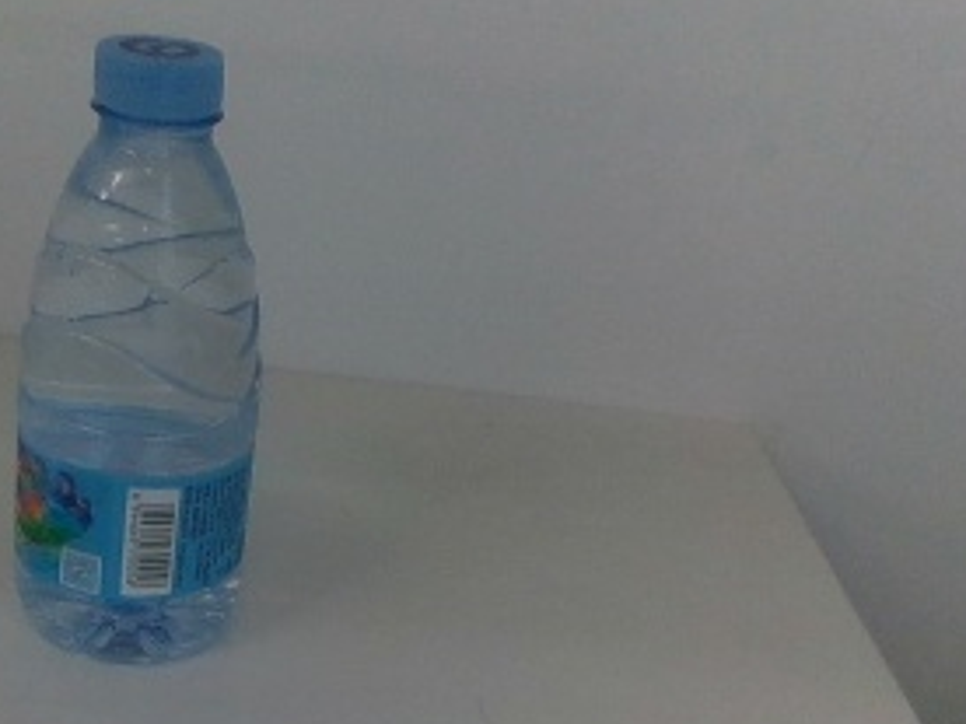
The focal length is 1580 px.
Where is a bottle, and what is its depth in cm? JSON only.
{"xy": [138, 393], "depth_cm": 41.9}
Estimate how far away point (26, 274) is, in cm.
63.3
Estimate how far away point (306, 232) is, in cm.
62.8
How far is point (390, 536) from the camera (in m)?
0.547
